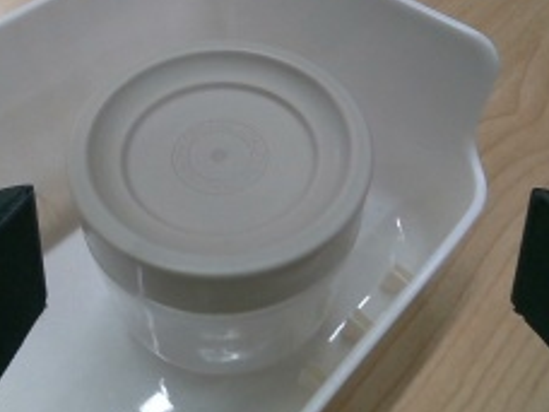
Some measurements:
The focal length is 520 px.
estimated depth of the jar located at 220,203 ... 13.2 centimeters.
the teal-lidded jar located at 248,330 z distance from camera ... Teal-lidded jar not visible.
